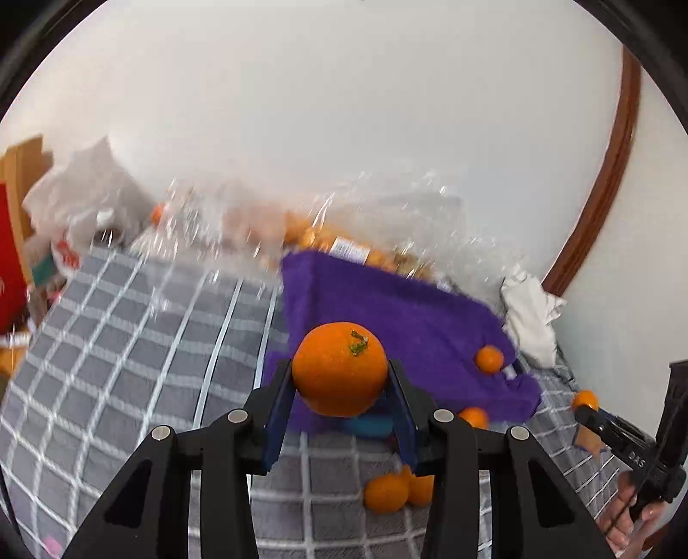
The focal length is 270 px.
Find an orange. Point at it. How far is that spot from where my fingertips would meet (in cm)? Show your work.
Where the fingertips would meet: at (339, 367), depth ≈ 13.1 cm
Orange: at (340, 361), depth ≈ 10.0 cm
Forward = object depth − fingertip depth = 10.0 − 13.1 = -3.1 cm
Right of the fingertips ≈ 0.0 cm
Down from the fingertips ≈ -1.1 cm
Total distance = √(forward² + right² + down²) = √((-3.1)² + 0.0² + (-1.1)²) = 3.3 cm
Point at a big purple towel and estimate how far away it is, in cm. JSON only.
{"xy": [431, 329], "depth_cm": 36.3}
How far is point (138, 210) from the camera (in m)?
0.414
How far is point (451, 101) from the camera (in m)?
0.359
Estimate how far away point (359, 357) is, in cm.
10.2
